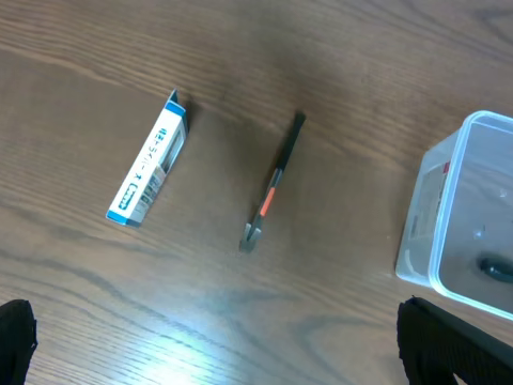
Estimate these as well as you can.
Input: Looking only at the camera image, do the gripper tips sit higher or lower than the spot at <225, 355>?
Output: Higher.
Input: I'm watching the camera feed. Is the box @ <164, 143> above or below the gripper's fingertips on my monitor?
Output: Above.
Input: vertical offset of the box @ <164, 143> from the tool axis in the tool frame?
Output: Down 3.8 cm.
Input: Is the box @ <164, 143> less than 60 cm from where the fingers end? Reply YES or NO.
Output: YES.
